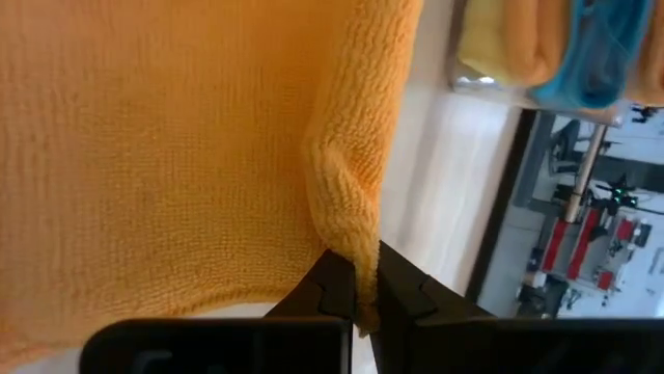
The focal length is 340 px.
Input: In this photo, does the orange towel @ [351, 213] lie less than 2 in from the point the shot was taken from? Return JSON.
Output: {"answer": false}
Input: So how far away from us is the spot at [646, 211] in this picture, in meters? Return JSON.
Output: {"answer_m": 3.191}
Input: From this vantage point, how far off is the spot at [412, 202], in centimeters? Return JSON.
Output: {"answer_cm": 26.9}
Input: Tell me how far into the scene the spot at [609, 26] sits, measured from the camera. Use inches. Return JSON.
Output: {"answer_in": 7.3}
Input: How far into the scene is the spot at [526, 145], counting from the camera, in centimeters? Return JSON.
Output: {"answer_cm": 45.7}
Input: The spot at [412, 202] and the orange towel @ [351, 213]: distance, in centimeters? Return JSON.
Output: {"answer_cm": 18.7}
